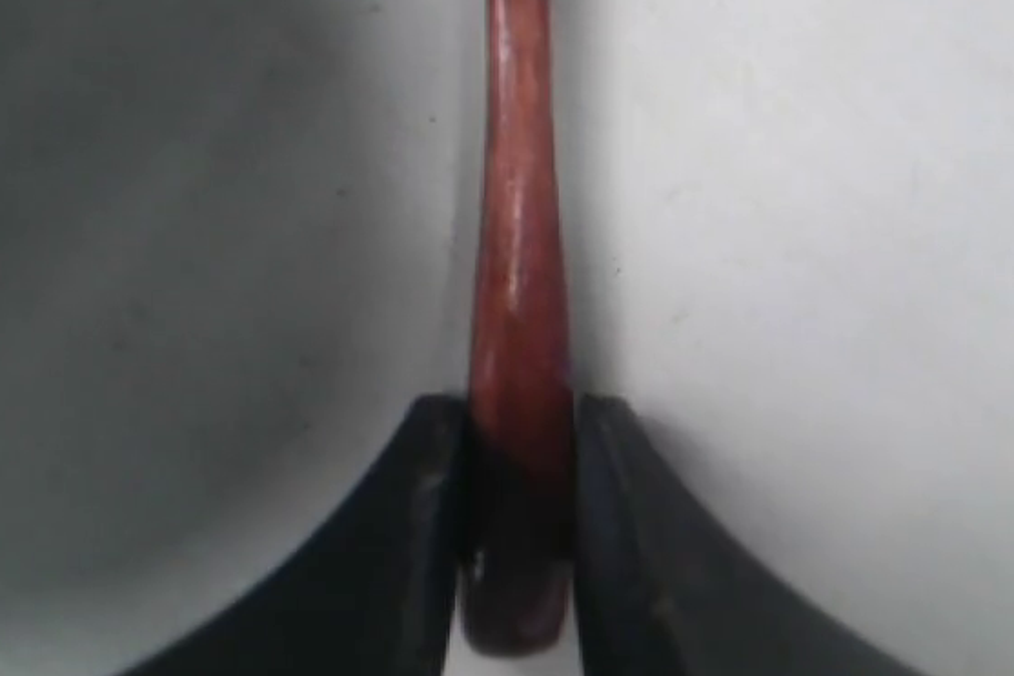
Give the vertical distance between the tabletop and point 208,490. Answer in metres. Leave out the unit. 0.000
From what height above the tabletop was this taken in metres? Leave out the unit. 0.125
